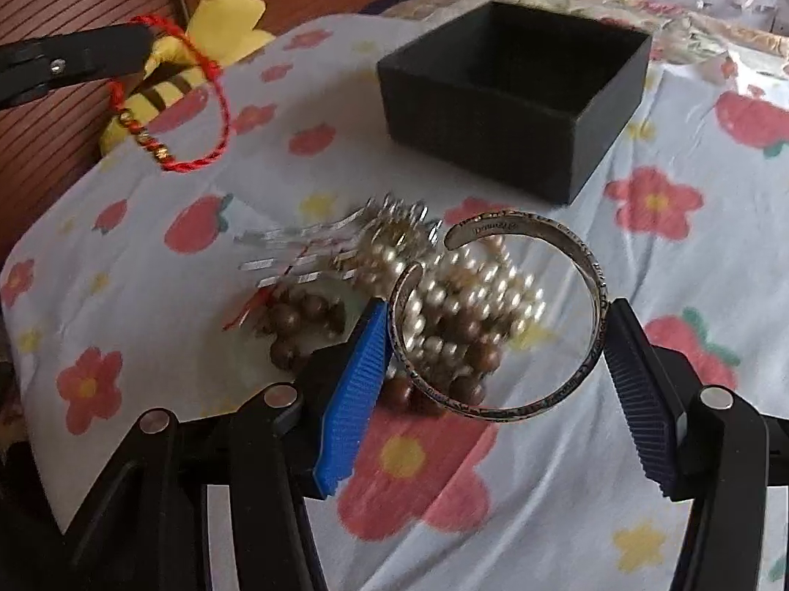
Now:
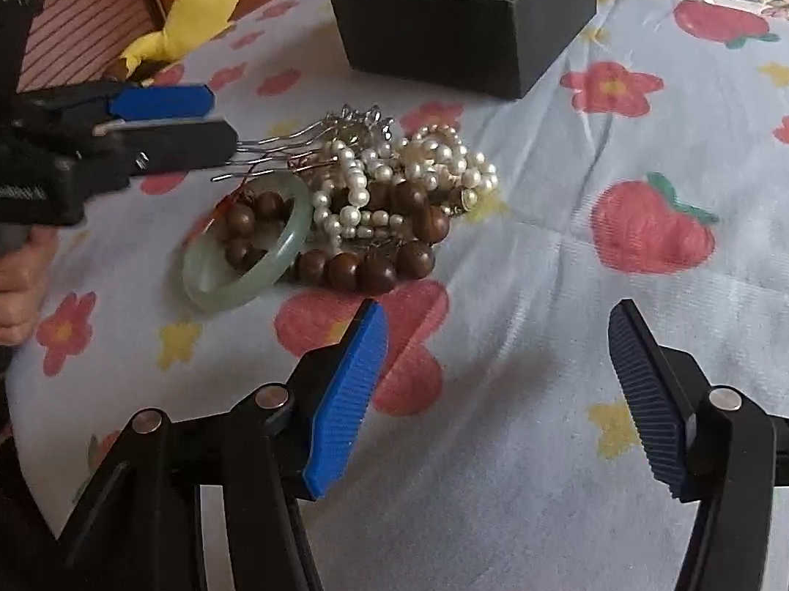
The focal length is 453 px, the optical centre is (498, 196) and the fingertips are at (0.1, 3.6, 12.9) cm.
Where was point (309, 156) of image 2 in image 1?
[354, 258]
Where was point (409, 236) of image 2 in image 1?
[462, 365]
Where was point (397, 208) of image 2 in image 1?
[451, 336]
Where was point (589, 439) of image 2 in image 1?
[612, 557]
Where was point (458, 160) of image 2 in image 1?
[511, 286]
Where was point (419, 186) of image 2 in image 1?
[473, 316]
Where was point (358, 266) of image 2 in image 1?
[412, 390]
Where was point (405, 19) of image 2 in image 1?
[461, 110]
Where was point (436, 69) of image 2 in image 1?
[484, 162]
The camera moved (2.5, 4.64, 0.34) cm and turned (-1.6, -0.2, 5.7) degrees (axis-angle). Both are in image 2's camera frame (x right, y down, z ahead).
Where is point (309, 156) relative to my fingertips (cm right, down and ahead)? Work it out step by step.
Same point in image 1: (354, 258)
Lens distortion: small
With the camera's turn undone = (354, 258) rotated by (1.6, 0.2, -5.7) degrees = (362, 259)
Shift in y = 259 - 156 = 103 px
Pixels from centre = 259 - 196 = 63 px
Depth = (focal length × move down - pixels from centre × move ahead) / shift = (453 × 4.64 - 63 × 0.34) / 103 = (2101.92 - 21.42) / 103 = 2080.5 / 103 = 20.2 cm
Right of the camera ≈ -9.1 cm
Down from the camera ≈ -1.9 cm
From the fingertips = (right, down, depth) - fingertips = (-9.1, -1.9, 20.2) - (0.1, 3.6, 12.9) = (-9.2, -5.5, 7.3) cm
Between the fingers? no
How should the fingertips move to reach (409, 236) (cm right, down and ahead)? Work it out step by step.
Same point in image 1: (462, 365)
Lens distortion: too large to triangulate
Depth ≈ 16.2 cm
Right of the camera = (x - centre x) × depth / focal length = (409 - 498) × 16.2 / 453 = -3.2 cm
Down from the camera = (y - centre y) × depth / focal length = (236 - 196) × 16.2 / 453 = 1.4 cm
From the fingertips = (right, down, depth) - fingertips = (-3.2, 1.4, 16.2) - (0.1, 3.6, 12.9) = (-3.3, -2.2, 3.3) cm
Between the fingers? no
